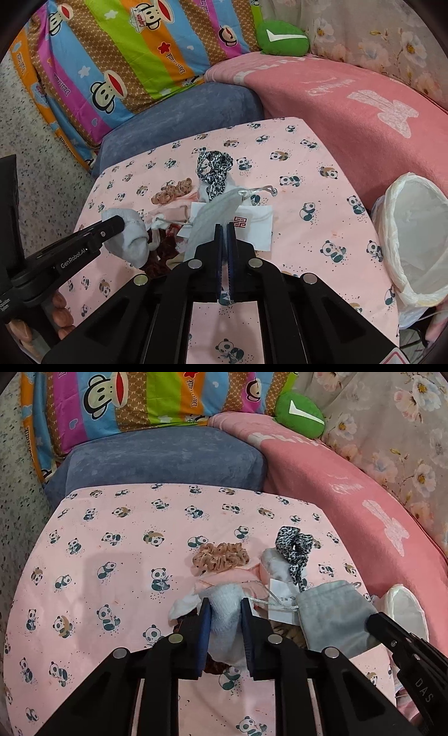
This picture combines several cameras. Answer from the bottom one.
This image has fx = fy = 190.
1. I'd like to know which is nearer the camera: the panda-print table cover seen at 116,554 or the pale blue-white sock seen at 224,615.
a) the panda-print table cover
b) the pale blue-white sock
b
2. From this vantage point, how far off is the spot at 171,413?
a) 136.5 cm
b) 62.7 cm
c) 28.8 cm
b
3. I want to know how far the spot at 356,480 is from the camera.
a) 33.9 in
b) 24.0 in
b
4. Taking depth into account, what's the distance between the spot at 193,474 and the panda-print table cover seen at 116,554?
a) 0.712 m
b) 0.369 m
b
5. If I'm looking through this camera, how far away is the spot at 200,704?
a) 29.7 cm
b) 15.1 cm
b
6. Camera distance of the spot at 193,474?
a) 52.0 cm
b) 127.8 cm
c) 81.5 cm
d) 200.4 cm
a
